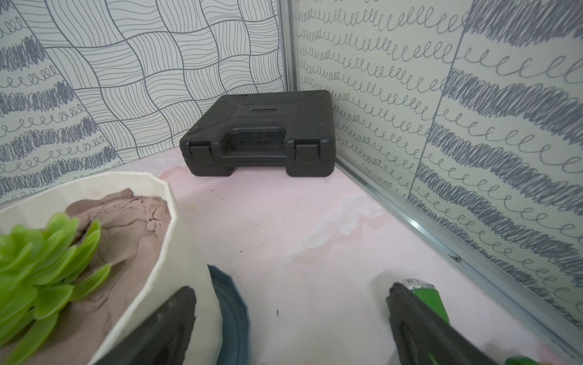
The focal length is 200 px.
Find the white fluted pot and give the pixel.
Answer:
(171, 227)

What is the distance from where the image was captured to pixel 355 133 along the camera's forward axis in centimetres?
38.2

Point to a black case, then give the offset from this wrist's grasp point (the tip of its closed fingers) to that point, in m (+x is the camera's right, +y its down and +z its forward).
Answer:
(262,132), offset (-0.040, -0.115, 0.215)

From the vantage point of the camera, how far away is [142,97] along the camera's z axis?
384mm

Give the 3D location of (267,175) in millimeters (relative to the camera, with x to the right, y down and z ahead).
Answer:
(-34, -4, 328)

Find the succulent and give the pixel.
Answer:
[40, 262]

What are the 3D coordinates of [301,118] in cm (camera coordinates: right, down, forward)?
(2.0, -8.6, 31.8)

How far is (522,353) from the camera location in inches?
5.80

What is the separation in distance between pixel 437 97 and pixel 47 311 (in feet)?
1.101

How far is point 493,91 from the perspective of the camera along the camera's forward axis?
18.8 centimetres

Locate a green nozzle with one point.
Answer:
(425,294)

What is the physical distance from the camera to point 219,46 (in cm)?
40.4

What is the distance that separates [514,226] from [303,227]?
0.220 metres

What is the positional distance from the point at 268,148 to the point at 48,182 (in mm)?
425

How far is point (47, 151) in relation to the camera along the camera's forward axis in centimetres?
35.7

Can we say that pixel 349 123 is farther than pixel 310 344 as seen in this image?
Yes

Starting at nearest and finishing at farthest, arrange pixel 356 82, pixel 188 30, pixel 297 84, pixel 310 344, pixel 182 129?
pixel 310 344 < pixel 356 82 < pixel 188 30 < pixel 182 129 < pixel 297 84

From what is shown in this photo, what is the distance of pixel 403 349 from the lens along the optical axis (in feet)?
0.272

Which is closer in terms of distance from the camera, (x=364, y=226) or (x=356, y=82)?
(x=364, y=226)

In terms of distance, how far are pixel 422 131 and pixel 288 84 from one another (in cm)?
32.5

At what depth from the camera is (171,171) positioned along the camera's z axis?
360 mm
